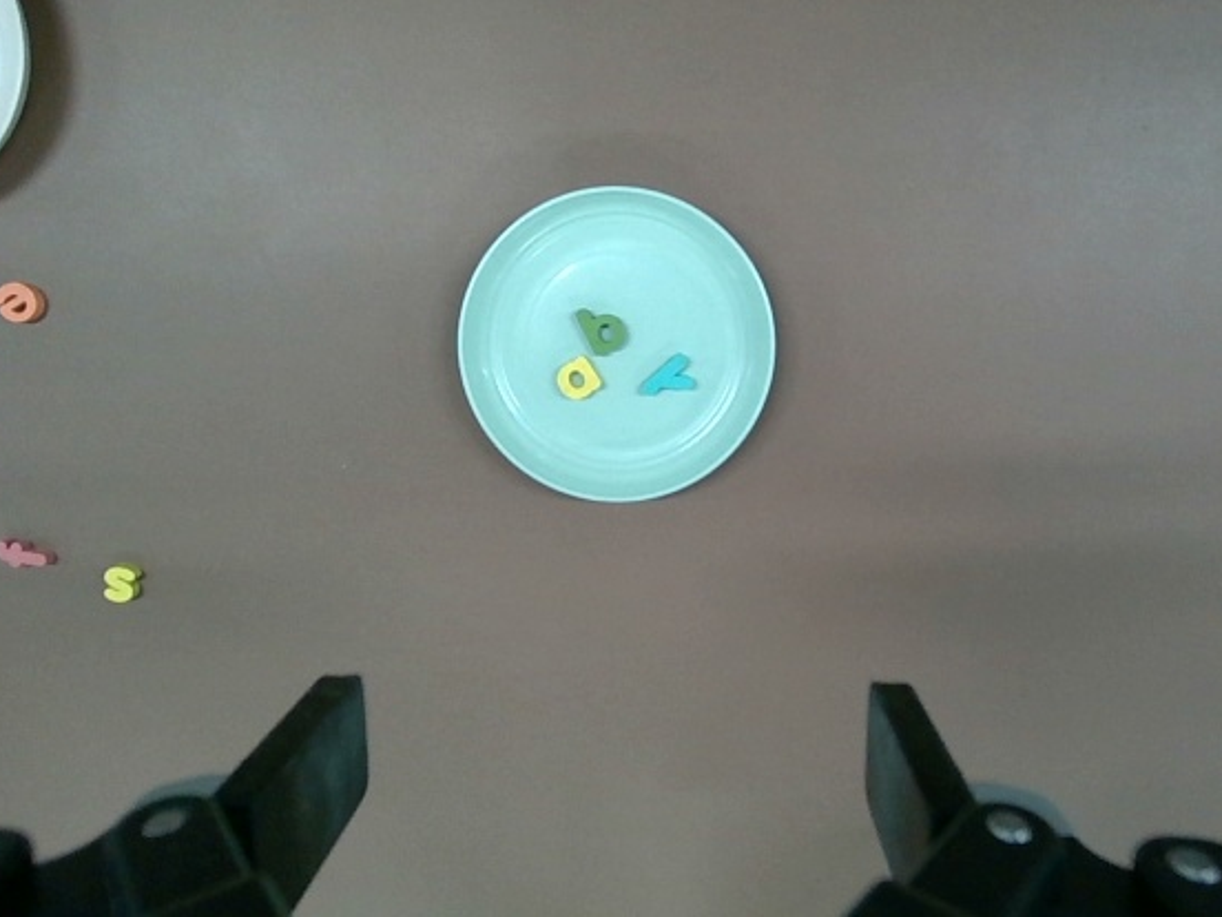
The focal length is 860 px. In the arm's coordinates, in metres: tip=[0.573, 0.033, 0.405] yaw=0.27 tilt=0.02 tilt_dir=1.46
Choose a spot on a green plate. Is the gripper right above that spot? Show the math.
Green plate: pixel (501, 275)
Going straight down, the gripper lands at: (654, 420)
Gap right in the image ~ -0.094 m
Gap up in the image ~ 0.096 m
Image right, in the arm's axes = (cos(yaw), sin(yaw)) = (cos(0.27), sin(0.27)) = (0.964, 0.267)
Image up, in the arm's axes = (-sin(yaw), cos(yaw)) = (-0.267, 0.964)
Move = gap right * image right + gap up * image up = -0.094 * (0.964, 0.267) + 0.096 * (-0.267, 0.964) = (-0.116, 0.067) m
New position = tip + move = (0.573, 0.033) + (-0.116, 0.067) = (0.457, 0.100) m
Distance to move = sqrt((-0.116)**2 + 0.067**2) = 0.134 m
Lined up (within 0.02 m)? 0.134 >= 0.02, so no
